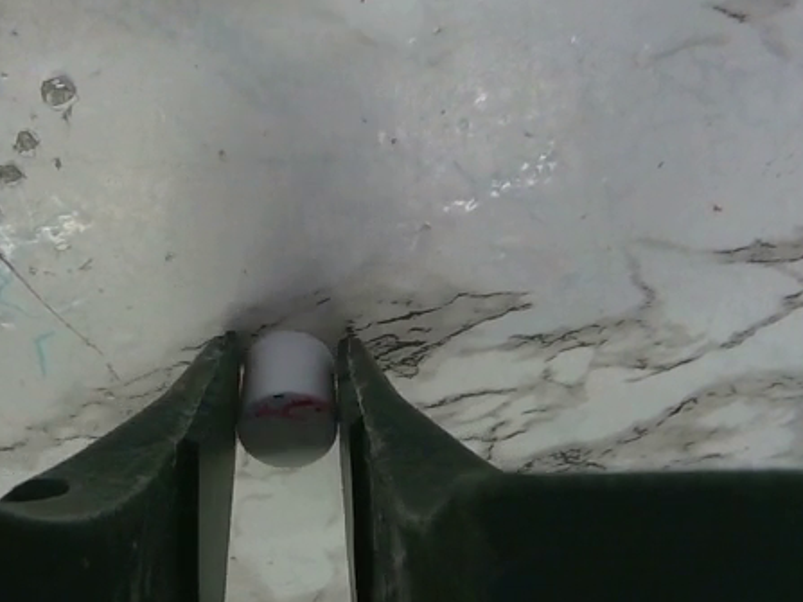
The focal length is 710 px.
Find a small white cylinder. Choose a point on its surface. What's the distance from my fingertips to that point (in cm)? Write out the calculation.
Where the fingertips would meet: at (293, 356), depth ≈ 14.9 cm
Small white cylinder: at (286, 401), depth ≈ 13.4 cm
Ahead = object depth - fingertip depth = 13.4 - 14.9 = -1.5 cm
Right of the fingertips ≈ -0.1 cm
Down from the fingertips ≈ 0.7 cm
Total distance = sqrt(ahead^2 + right^2 + down^2) = sqrt((-1.5)^2 + (-0.1)^2 + 0.7^2) = 1.7 cm
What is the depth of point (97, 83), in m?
0.126
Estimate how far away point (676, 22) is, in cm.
12.4
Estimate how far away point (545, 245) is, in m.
0.144
